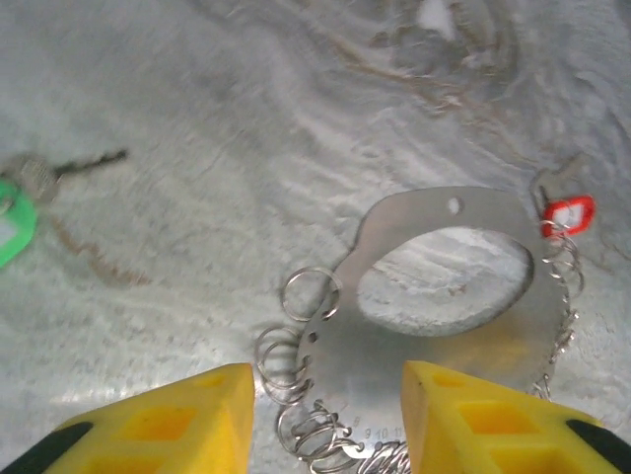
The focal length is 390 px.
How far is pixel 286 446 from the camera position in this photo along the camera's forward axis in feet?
0.507

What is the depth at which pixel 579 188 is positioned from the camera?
233 millimetres

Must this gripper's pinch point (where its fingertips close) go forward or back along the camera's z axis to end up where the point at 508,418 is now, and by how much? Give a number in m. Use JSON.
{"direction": "back", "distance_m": 0.023}

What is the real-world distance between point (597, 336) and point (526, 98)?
0.169m

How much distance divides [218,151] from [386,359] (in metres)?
0.114

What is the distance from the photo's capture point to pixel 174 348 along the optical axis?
131mm

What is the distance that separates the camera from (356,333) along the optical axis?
16.5 centimetres

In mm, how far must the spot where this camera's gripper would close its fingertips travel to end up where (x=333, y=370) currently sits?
72

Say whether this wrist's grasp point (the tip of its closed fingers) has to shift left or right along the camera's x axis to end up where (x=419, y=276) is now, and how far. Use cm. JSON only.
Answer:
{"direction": "right", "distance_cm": 4.5}

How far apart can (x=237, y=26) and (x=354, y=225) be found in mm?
85

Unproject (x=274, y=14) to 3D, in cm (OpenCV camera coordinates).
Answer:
(-1.6, -8.0, 13.7)

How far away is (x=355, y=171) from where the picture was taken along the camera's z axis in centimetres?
15.9

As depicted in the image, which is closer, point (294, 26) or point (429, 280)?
point (294, 26)

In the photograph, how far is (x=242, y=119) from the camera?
13.5cm

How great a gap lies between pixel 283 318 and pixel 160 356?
0.045 m

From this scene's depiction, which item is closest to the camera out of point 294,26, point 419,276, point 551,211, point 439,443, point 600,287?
point 439,443

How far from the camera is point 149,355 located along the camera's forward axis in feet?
0.419

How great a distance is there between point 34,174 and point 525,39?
8.90 inches

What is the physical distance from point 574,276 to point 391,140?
0.161 meters

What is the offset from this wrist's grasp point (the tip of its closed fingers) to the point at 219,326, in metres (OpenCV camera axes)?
(-0.037, -0.003, 0.045)

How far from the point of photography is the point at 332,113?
151 mm

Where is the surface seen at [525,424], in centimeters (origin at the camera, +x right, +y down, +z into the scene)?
(3.5, 3.1, 6.4)

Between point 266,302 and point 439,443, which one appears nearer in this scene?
point 439,443

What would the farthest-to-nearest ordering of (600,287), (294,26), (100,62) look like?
1. (600,287)
2. (294,26)
3. (100,62)

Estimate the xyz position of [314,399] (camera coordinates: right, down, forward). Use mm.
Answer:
(-3, 66, 158)

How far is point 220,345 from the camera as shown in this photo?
139 mm

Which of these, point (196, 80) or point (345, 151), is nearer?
point (196, 80)
